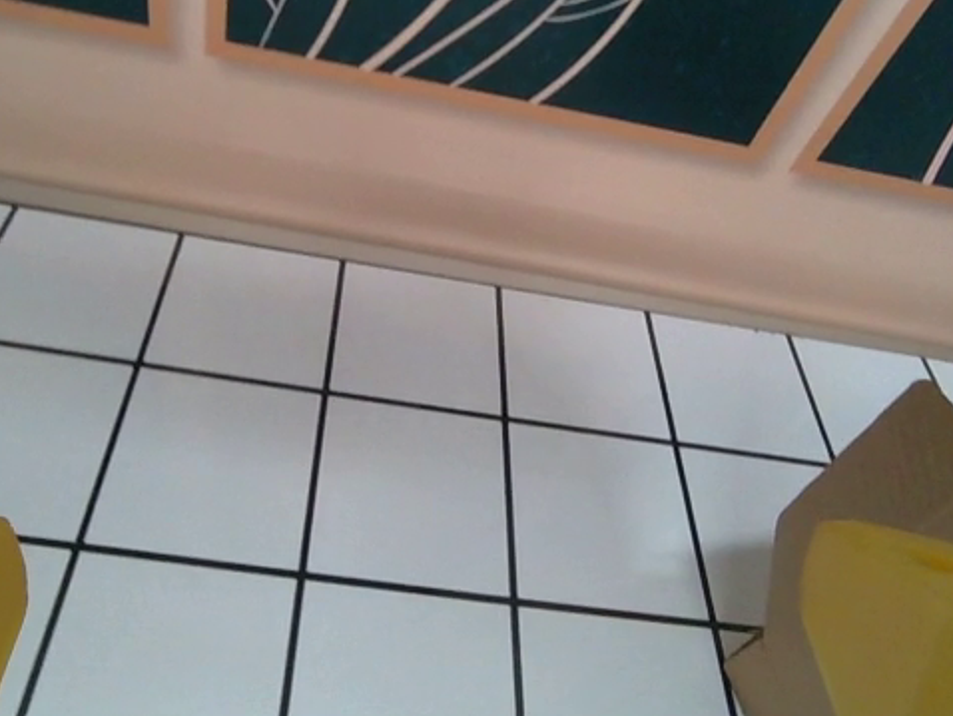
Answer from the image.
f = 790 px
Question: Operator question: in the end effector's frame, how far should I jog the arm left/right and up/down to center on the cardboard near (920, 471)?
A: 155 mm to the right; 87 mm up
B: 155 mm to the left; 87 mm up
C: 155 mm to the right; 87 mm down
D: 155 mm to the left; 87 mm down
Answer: C

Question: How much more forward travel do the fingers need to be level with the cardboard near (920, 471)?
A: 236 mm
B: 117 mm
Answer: B

